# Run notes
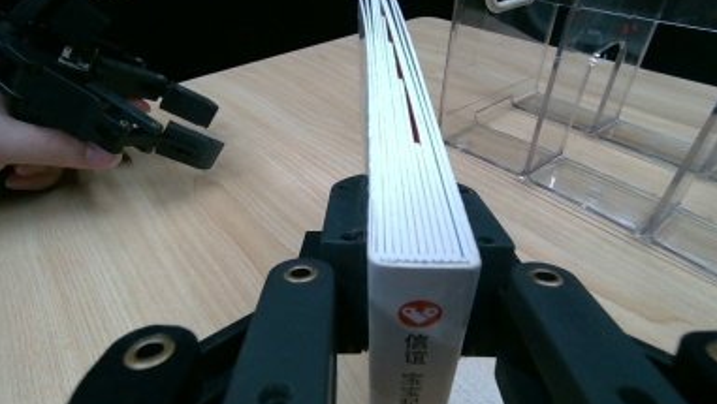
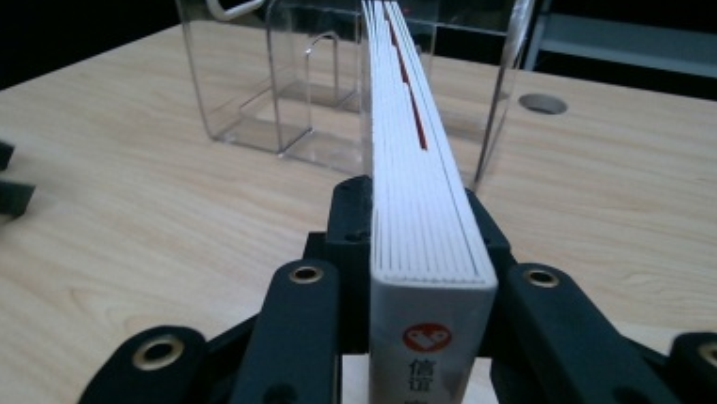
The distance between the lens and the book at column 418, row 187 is 84mm.
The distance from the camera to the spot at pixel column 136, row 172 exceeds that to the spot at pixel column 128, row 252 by 68mm.
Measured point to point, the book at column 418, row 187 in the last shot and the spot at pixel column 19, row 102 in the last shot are 516mm apart.
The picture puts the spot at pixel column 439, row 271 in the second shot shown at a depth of 65mm.
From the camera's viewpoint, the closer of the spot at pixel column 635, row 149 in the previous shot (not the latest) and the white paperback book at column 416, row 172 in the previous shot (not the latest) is the white paperback book at column 416, row 172 in the previous shot (not the latest).
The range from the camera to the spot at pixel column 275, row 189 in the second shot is 314mm.
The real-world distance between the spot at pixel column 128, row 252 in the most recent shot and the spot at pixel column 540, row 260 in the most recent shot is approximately 263mm.
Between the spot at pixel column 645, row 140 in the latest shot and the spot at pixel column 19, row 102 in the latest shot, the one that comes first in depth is the spot at pixel column 645, row 140 in the latest shot.
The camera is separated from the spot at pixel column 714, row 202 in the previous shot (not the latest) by 260mm.
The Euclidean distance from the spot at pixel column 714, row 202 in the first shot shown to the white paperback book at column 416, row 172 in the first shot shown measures 281mm.
